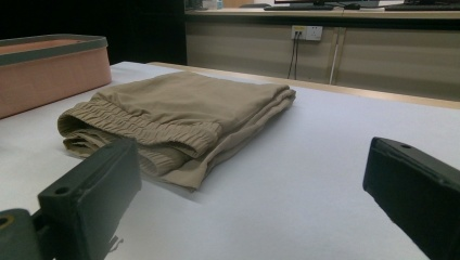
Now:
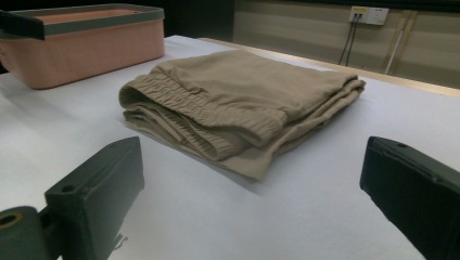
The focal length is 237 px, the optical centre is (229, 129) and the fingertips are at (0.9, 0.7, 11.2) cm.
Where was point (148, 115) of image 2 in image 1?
[89, 141]
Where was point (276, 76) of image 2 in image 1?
[217, 92]
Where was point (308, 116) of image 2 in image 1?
[243, 125]
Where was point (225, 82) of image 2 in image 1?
[167, 103]
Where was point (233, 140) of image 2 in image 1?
[173, 154]
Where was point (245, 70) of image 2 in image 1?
[188, 90]
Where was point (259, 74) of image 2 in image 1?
[201, 92]
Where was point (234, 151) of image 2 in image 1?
[174, 164]
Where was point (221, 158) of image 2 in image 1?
[162, 173]
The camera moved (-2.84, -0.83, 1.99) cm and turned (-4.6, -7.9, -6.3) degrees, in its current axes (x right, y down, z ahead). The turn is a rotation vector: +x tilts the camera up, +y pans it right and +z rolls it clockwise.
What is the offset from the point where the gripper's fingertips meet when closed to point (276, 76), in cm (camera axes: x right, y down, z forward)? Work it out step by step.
Same point in image 1: (217, 92)
Lens distortion: small
Corrected for the turn = (217, 92) rotated by (4.6, 7.9, 6.3) degrees = (255, 73)
Disparity in x = 255 - 276 = -21 px
Pixels from centre = 255 - 229 = 26 px
Depth = (focal length × move right - pixels from centre × move ahead) / disparity = (237 × (-2.84) - 26 × 1.99) / (-21) = (-673.08 - 51.74) / (-21) = -724.82 / (-21) = 34.5 cm
Right of the camera = (x - centre x) × depth / focal length = (276 - 229) × 34.5 / 237 = 6.8 cm
Down from the camera = (y - centre y) × depth / focal length = (76 - 129) × 34.5 / 237 = -7.7 cm
Offset = (right, down, depth) - fingertips = (6.8, -7.7, 34.5) - (0.9, 0.7, 11.2) = (5.9, -8.4, 23.3) cm
Is that point where the fingertips would close? no
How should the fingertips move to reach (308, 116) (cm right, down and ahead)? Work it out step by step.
Same point in image 1: (243, 125)
Lens distortion: small
Corrected for the turn = (243, 125) rotated by (4.6, 7.9, 6.3) degrees = (278, 109)
Disparity in x = 278 - 308 = -30 px
Pixels from centre = 278 - 229 = 49 px
Depth = (focal length × move right - pixels from centre × move ahead) / disparity = (237 × (-2.84) - 49 × 1.99) / (-30) = (-673.08 - 97.51) / (-30) = -770.59 / (-30) = 25.7 cm
Right of the camera = (x - centre x) × depth / focal length = (308 - 229) × 25.7 / 237 = 8.6 cm
Down from the camera = (y - centre y) × depth / focal length = (116 - 129) × 25.7 / 237 = -1.4 cm
Offset = (right, down, depth) - fingertips = (8.6, -1.4, 25.7) - (0.9, 0.7, 11.2) = (7.7, -2.1, 14.5) cm
Is that point where the fingertips would close? no
